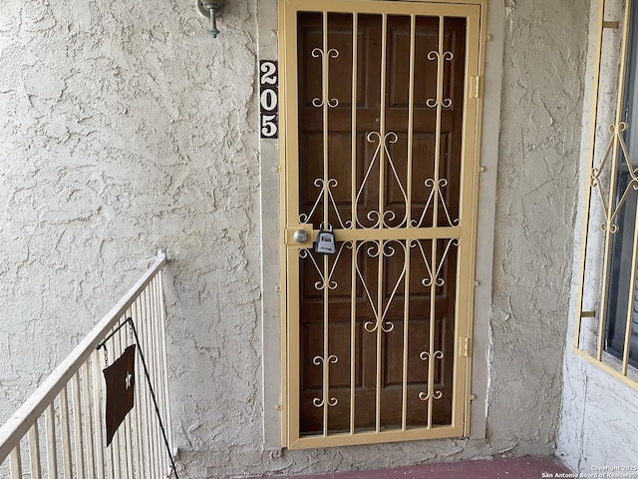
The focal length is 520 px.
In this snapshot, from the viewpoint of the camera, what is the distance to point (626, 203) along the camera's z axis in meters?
2.14

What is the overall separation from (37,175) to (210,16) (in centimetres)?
95

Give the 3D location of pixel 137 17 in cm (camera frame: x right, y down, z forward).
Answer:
(-73, -89, 210)

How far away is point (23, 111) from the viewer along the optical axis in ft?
6.87

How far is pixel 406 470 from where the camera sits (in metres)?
2.45

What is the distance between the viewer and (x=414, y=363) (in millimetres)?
2463

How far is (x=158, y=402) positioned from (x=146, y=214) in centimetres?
77

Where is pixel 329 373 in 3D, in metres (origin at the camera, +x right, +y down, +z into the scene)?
(0.05, 0.62, 2.41)

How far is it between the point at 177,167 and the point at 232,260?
458mm

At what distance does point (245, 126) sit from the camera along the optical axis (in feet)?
7.22

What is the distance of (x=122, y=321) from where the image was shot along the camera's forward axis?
157 centimetres

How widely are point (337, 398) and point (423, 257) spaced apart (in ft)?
2.50

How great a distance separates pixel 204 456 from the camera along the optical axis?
236 centimetres

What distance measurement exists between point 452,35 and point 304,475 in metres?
2.08

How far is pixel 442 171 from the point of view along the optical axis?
236 cm

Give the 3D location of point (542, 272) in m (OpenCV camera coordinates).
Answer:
(1.04, 0.16, 2.44)

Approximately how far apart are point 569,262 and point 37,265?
92.8 inches

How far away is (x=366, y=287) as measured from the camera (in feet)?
7.77
